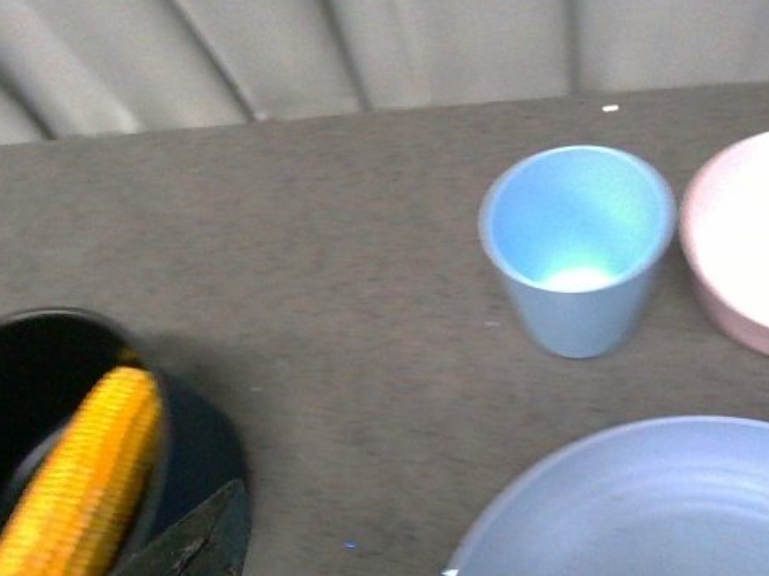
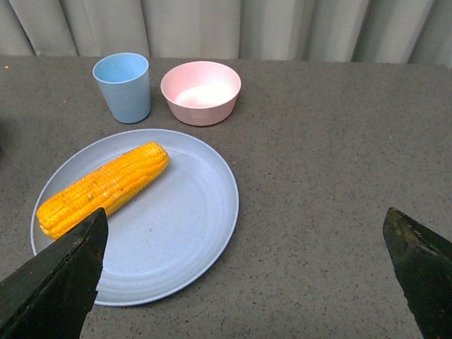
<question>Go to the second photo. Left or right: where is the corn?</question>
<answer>left</answer>
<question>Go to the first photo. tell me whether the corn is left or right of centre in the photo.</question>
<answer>left</answer>
